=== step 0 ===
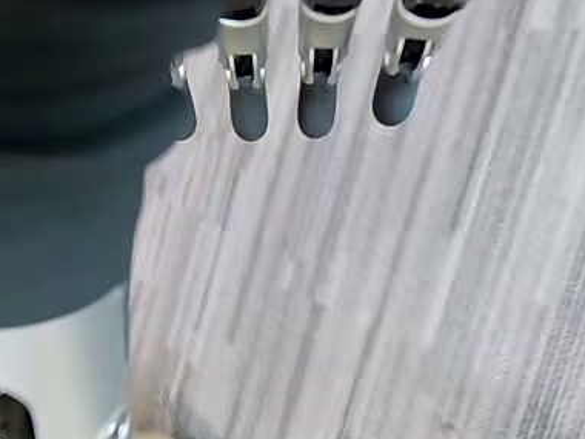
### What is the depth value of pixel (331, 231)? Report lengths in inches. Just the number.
30.5

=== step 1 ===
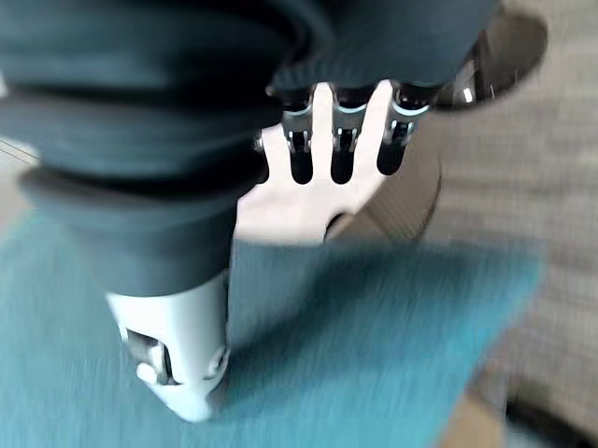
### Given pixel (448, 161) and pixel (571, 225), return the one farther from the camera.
pixel (448, 161)

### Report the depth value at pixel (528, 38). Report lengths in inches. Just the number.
29.0

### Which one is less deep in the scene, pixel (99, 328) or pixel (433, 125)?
pixel (99, 328)

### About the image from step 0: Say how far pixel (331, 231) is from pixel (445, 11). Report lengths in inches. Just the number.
25.2

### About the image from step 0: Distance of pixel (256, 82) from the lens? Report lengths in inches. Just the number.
6.5

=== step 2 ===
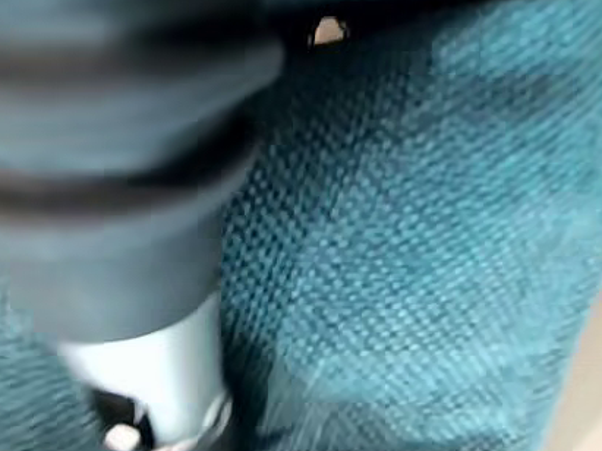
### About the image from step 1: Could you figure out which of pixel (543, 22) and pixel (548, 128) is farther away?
pixel (543, 22)

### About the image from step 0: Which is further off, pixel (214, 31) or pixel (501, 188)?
pixel (501, 188)

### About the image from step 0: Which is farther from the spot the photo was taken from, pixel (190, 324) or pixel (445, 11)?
pixel (190, 324)

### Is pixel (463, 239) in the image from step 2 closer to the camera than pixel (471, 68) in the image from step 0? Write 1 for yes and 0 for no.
1

